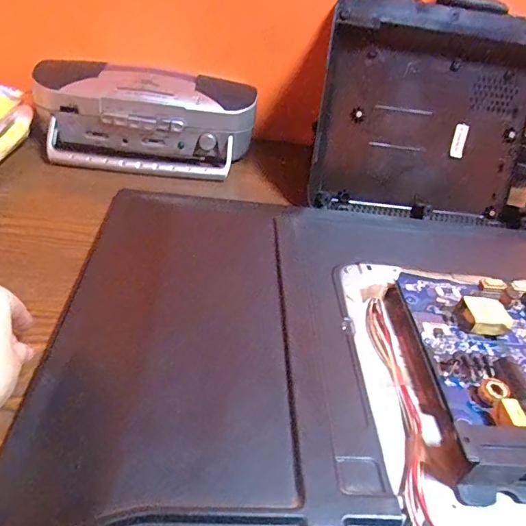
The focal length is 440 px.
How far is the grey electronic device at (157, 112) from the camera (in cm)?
55.5
